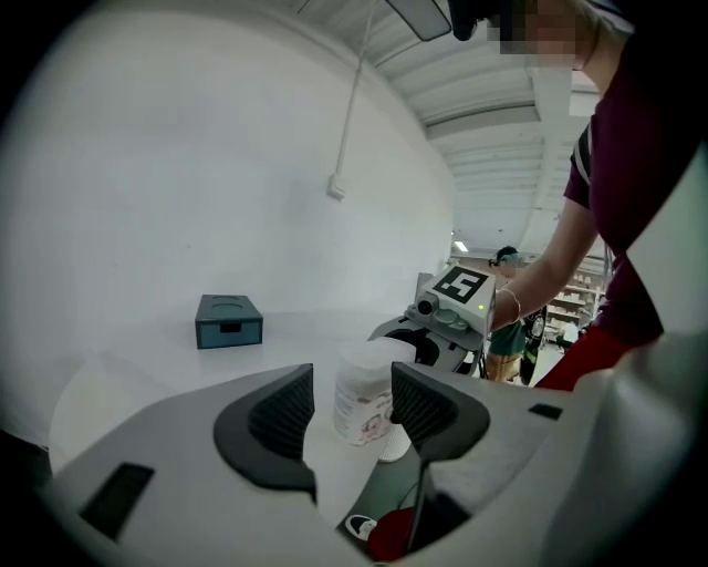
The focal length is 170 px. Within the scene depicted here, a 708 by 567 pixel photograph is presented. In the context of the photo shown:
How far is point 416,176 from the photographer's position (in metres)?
1.237

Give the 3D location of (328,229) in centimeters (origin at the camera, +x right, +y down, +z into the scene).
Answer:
(-11.4, -24.9, 73.5)

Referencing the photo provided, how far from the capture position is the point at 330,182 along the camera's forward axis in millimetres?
681

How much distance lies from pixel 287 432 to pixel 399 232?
4.026 feet

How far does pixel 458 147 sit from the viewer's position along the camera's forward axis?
57.36 inches

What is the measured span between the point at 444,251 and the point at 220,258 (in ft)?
7.121

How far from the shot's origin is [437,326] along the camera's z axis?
0.181m

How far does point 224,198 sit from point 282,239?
0.252 metres

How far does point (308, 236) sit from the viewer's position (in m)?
0.673

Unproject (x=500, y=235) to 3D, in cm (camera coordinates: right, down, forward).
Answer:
(372.7, -124.7, 333.5)

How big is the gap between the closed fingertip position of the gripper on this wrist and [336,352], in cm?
32.6

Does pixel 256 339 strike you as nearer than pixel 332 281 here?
Yes

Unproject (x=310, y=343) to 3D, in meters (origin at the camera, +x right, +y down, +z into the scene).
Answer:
(-0.116, 0.161, 0.431)

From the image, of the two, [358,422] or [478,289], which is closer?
[358,422]

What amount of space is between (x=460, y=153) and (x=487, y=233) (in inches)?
112.61

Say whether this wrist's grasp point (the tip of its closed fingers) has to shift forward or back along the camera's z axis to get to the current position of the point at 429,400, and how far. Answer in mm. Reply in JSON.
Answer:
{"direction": "back", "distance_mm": 49}

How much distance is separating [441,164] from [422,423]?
2.463 metres

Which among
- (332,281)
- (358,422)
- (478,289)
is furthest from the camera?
(332,281)

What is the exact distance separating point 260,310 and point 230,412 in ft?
2.029

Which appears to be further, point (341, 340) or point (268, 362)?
point (341, 340)

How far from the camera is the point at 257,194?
0.504 metres

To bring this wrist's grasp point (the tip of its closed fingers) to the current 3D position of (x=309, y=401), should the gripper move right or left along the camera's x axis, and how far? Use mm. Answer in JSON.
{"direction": "left", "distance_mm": 35}

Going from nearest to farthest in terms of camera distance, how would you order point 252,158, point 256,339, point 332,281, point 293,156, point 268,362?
point 268,362, point 256,339, point 252,158, point 293,156, point 332,281

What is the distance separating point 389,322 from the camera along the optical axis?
0.216 m

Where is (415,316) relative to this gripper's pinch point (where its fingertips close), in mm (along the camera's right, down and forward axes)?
(71, -13, 94)

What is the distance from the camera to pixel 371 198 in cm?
89.9

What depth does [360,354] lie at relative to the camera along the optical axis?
12.5 centimetres
